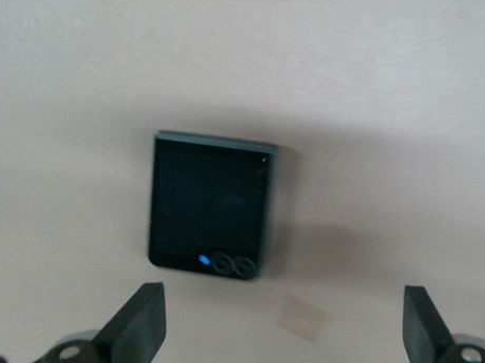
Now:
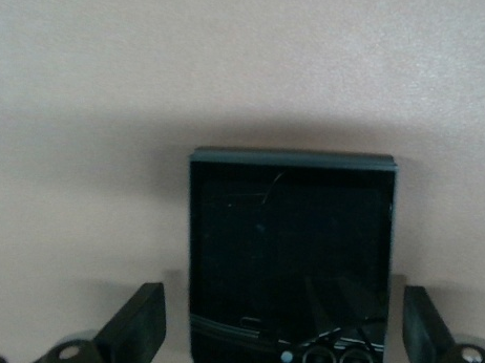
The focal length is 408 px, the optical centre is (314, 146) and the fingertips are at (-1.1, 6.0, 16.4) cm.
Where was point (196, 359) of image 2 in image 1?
[150, 257]
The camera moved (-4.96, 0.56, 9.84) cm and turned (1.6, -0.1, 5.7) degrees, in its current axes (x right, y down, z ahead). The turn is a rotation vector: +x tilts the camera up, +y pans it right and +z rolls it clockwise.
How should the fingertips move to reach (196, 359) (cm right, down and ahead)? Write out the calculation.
Match in image 1: (150, 257)
Lens distortion: small
Without the rotation = (150, 257) rotated by (-1.6, 0.1, -5.7) degrees = (162, 285)
Shift in y = 285 − 359 = -74 px
Pixels from centre = 285 − 146 = 139 px
Depth = (focal length × move down − pixels from centre × move ahead) / shift = (408 × 0.56 − 139 × 9.84) / (-74) = (228.48 − 1367.76) / (-74) = -1139.28 / (-74) = 15.4 cm
Right of the camera = (x − centre x) × depth / focal length = (196 − 314) × 15.4 / 408 = -4.5 cm
Down from the camera = (y − centre y) × depth / focal length = (359 − 146) × 15.4 / 408 = 8.0 cm
From the fingertips = (right, down, depth) − fingertips = (-4.5, 8.0, 15.4) − (-1.1, 6.0, 16.4) = (-3.4, 2.0, -1.0) cm
Between the fingers? no
